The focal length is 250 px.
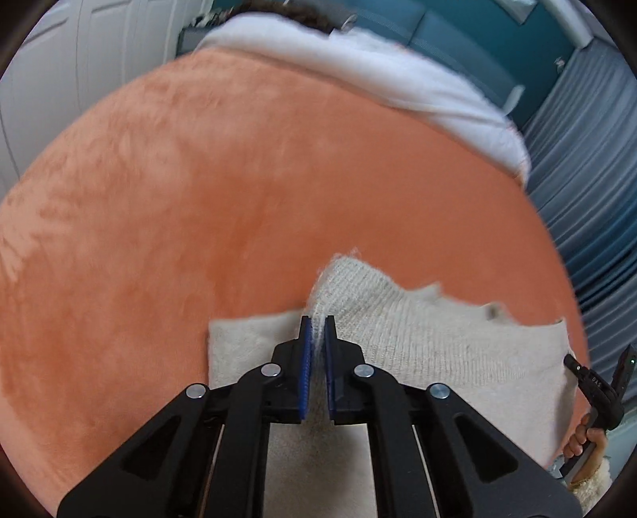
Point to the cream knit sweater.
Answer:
(418,339)

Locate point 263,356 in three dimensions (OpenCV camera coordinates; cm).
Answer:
(-3.7, 6.6, 15.5)

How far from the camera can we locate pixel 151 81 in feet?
1.001

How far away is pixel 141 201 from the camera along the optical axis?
0.186m

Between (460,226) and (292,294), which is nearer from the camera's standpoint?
(292,294)

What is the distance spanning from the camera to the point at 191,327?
0.502 ft

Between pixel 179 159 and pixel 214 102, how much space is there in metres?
0.178

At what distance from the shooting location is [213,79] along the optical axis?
1.245 ft

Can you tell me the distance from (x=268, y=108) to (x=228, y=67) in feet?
0.848

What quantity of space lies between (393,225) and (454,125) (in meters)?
0.811

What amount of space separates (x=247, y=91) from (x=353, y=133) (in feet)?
0.749

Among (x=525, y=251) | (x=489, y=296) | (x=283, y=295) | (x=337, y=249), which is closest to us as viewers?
(x=283, y=295)

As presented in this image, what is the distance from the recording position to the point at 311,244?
0.237 metres

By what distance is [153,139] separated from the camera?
0.232m

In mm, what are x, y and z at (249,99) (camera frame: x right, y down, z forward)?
(-126, -294, 369)

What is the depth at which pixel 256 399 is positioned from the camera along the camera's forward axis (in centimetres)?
6.3

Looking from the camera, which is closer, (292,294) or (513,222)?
(292,294)

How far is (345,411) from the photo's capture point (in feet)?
0.210
